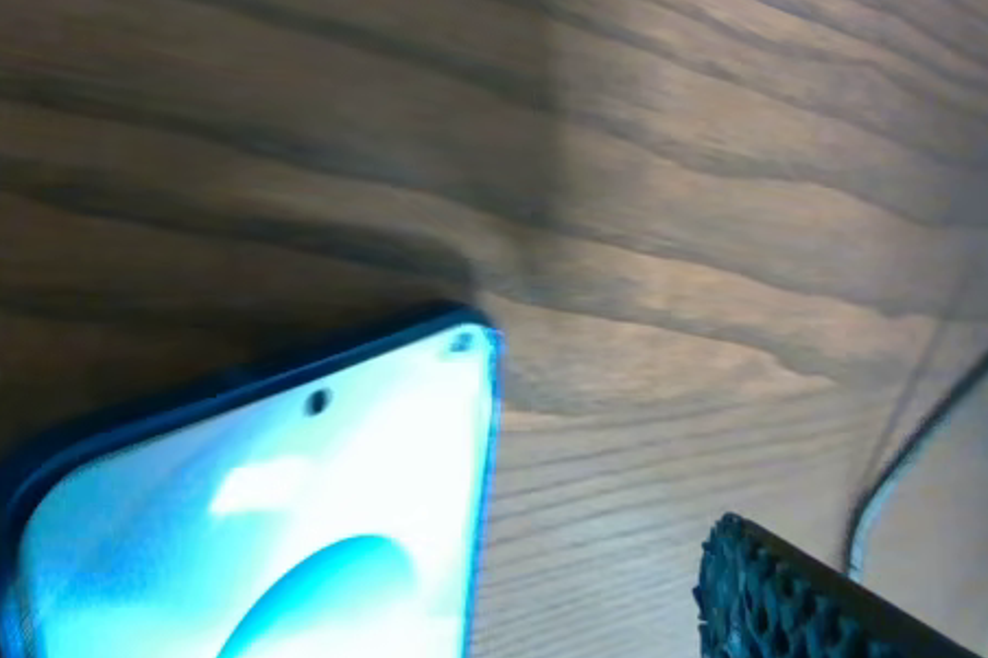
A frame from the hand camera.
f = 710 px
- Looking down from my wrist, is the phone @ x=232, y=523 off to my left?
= Yes.
